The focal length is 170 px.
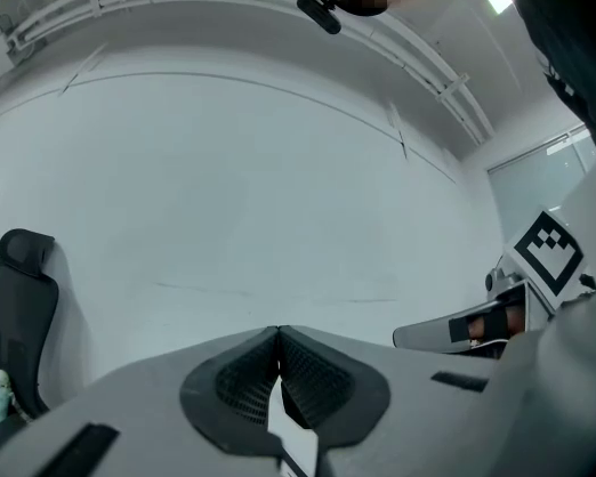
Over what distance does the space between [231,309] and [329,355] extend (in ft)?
1.84

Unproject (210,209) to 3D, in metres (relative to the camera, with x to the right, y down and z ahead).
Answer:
(-0.319, -0.110, 0.578)

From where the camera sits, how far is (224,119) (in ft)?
2.21

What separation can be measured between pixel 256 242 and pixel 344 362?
584 mm

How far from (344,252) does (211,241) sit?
0.55m

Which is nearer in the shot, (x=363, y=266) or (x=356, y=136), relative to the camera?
(x=363, y=266)

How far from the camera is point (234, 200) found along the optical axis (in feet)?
2.03

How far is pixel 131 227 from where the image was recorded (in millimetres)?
452

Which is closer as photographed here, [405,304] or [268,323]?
[268,323]

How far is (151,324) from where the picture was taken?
41.9 cm

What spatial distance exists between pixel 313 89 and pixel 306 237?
3.399 ft

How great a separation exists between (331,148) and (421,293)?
98.0 cm

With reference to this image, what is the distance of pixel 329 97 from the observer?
3.237ft

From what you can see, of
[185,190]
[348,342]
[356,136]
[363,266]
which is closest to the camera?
[348,342]

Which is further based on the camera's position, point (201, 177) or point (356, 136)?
point (356, 136)

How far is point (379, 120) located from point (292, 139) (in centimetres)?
87.8

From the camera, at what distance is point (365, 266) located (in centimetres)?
78.6

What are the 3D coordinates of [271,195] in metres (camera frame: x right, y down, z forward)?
(-0.106, -0.174, 0.679)

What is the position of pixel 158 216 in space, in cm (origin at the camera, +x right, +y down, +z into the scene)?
(-50.0, -8.4, 49.9)

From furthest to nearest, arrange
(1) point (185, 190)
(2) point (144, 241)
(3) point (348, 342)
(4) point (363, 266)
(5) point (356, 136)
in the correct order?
1. (5) point (356, 136)
2. (4) point (363, 266)
3. (1) point (185, 190)
4. (2) point (144, 241)
5. (3) point (348, 342)

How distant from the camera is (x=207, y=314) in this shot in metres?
0.50

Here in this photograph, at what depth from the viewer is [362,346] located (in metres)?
0.07

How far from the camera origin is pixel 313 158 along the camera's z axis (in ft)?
2.63
